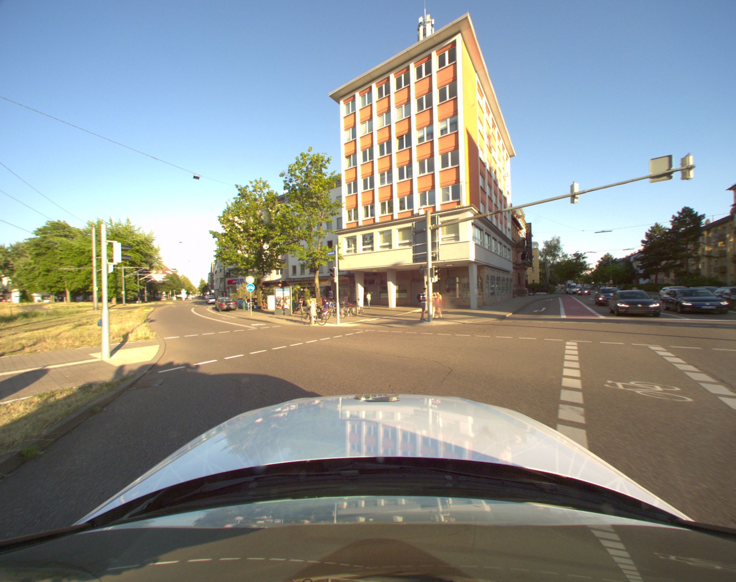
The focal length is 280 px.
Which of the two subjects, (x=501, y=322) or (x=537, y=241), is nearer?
(x=501, y=322)

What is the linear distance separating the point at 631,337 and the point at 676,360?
331 centimetres

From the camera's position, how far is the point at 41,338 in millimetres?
10656

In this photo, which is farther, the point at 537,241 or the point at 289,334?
the point at 537,241

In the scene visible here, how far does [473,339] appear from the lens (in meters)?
8.97

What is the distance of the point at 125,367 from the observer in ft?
20.4

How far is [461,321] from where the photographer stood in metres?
15.6

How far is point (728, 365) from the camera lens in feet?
17.1

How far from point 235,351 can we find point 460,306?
22.6 m

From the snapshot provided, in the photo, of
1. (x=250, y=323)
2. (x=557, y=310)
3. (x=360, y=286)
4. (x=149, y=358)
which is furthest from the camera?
(x=360, y=286)

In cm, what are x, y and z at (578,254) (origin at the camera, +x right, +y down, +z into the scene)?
(4977, -832, 6664)

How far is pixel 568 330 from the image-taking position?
34.4 feet

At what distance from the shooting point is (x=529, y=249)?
53491 mm

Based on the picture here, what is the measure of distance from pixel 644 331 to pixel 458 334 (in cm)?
641

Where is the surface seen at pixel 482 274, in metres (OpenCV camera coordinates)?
(10.89, -1.42, 27.56)

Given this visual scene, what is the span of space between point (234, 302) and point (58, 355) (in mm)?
23685

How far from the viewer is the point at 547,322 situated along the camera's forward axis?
1335 cm

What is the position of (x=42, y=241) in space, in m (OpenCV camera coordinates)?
(-61.21, -8.80, 50.95)

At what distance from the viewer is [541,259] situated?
73435 millimetres

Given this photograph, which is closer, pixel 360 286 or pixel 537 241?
pixel 360 286

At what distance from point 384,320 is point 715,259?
71.6 metres

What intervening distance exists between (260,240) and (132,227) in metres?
40.2

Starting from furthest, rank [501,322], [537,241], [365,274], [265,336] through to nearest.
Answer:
[537,241]
[365,274]
[501,322]
[265,336]
